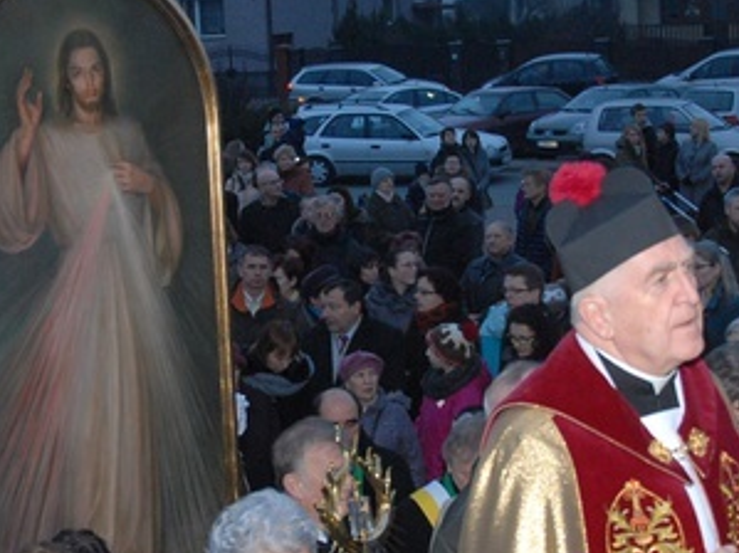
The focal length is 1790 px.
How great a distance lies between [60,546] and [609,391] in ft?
5.17

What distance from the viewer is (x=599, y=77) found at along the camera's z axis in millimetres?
39283

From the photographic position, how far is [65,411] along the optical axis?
6.50m

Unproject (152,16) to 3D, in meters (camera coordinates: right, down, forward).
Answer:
(-0.82, -0.98, 6.77)

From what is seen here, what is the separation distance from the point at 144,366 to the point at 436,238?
7591mm

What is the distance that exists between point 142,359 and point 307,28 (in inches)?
1872

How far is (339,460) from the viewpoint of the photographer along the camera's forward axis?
19.5ft

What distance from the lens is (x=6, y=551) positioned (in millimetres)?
6294

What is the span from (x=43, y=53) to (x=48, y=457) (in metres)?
1.45

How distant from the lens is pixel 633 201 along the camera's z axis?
403 cm

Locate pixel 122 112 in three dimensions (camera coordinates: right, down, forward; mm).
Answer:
(-917, -609, 6665)

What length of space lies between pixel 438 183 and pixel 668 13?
4149 cm

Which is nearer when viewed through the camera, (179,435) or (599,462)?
(599,462)

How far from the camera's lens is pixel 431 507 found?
663 centimetres

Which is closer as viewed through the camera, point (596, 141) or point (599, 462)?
point (599, 462)

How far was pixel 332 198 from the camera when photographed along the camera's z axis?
14016 millimetres

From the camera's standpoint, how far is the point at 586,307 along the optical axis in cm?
406

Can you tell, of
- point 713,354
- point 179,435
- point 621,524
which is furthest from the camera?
point 179,435

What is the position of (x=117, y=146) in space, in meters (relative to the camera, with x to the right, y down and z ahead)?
(-0.94, -0.48, 6.66)

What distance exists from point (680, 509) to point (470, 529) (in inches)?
18.6

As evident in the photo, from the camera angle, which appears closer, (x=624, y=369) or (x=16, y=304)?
(x=624, y=369)

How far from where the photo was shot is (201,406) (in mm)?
6986

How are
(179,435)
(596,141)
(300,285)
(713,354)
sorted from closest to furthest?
(713,354)
(179,435)
(300,285)
(596,141)
